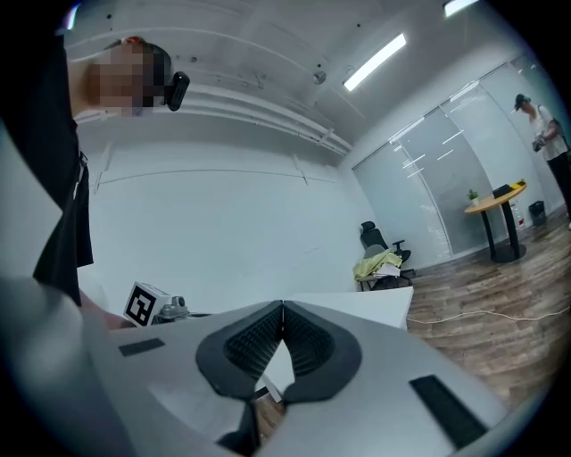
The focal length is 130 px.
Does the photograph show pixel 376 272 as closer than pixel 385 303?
No

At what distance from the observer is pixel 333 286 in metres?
1.455

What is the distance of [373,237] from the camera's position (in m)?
2.125

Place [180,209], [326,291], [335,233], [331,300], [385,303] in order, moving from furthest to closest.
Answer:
[335,233]
[326,291]
[180,209]
[331,300]
[385,303]

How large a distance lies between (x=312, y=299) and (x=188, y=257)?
0.925 m

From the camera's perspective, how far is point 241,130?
1621 mm

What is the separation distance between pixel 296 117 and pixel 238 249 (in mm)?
1737

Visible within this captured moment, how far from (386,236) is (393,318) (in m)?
2.389

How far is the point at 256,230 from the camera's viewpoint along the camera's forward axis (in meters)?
1.219

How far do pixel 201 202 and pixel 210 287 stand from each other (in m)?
0.708

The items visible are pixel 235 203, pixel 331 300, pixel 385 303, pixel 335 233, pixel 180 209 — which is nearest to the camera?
pixel 385 303

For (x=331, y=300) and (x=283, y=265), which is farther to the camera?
(x=283, y=265)

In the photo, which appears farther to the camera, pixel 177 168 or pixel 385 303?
pixel 177 168

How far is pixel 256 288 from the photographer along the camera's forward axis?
3.371 ft

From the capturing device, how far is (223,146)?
136.5 centimetres

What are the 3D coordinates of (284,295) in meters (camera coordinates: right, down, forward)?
(-0.015, 0.570, 1.118)

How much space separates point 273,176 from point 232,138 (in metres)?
0.758

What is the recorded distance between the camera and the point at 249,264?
1074 mm

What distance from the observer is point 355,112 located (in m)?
2.047

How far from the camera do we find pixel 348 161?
8.126ft

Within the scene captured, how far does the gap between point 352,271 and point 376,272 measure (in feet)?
1.074

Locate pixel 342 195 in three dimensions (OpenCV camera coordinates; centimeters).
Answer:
(103.2, -64.3, 232.6)

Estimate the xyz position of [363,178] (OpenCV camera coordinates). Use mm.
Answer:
(1522, -1020, 2335)
